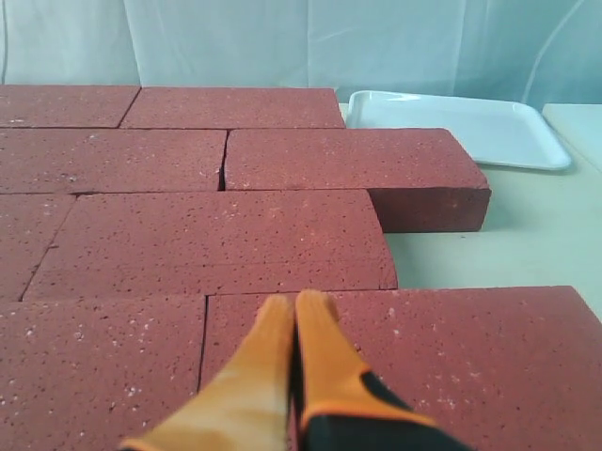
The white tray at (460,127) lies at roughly 0.620 m from the camera.
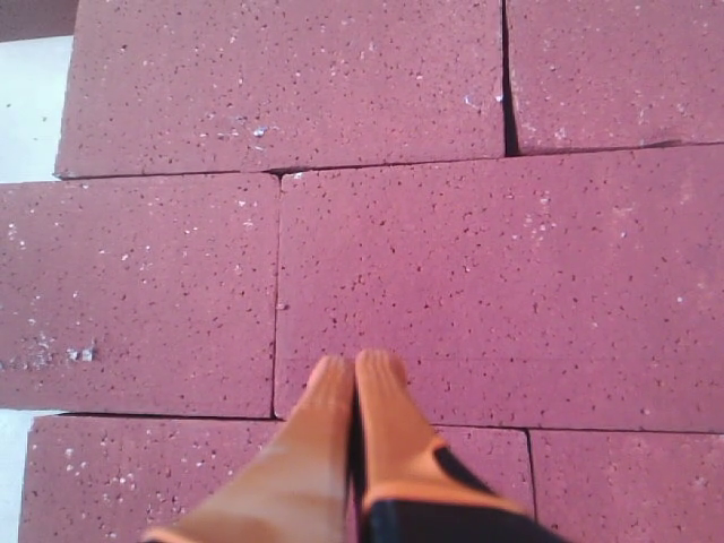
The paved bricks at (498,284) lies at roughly 0.250 m from the camera.
